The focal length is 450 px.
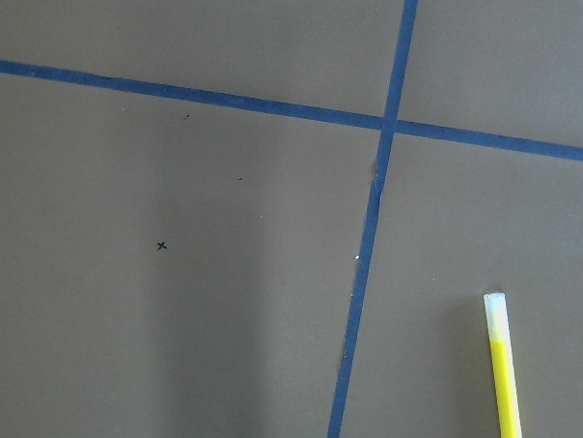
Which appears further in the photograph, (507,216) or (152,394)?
(152,394)

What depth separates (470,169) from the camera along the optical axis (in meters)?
0.349

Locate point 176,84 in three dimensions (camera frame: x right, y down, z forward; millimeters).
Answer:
(-91, -106, 352)

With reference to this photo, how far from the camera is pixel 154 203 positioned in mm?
362

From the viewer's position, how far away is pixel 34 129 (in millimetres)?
361

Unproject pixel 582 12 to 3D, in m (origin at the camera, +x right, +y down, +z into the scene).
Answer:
(0.220, -0.156, 0.334)

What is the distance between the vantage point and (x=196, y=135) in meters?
0.355

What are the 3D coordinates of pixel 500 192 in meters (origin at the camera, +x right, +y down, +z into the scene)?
(0.164, -0.020, 0.349)

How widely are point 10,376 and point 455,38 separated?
458 millimetres

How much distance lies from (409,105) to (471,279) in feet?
0.481

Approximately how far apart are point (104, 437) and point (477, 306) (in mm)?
332

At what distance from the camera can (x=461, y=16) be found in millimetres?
338

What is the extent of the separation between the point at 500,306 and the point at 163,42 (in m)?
0.338

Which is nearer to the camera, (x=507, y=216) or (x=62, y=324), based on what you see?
(x=507, y=216)

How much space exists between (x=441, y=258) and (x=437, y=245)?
0.037ft

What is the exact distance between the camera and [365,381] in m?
0.369

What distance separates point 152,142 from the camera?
358 mm

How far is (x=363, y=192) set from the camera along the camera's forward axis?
1.162 feet

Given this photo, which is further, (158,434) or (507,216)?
(158,434)

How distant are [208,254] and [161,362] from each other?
10.0 cm

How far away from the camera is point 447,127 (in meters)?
0.346
